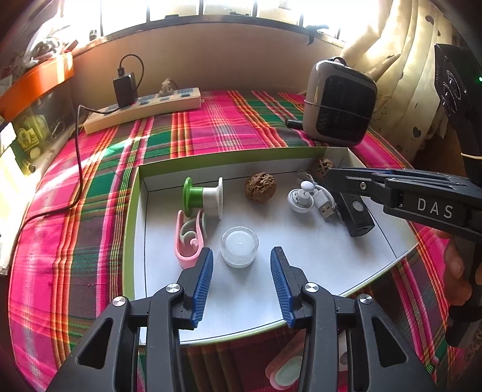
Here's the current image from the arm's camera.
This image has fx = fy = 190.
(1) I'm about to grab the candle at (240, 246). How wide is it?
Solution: 2.6 centimeters
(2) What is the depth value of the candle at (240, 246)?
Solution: 12.8 centimeters
